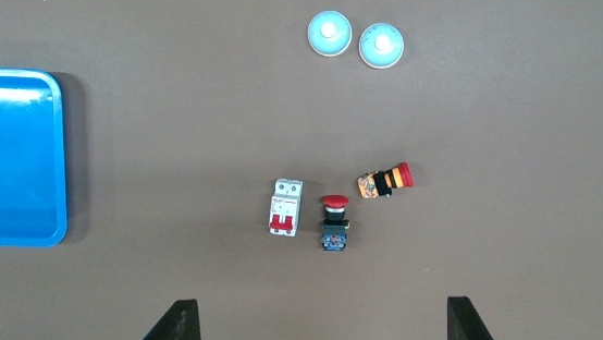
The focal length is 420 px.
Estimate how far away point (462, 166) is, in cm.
63.2
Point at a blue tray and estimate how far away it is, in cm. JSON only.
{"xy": [33, 155], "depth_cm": 63.9}
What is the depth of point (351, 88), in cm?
62.3
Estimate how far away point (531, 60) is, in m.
0.613
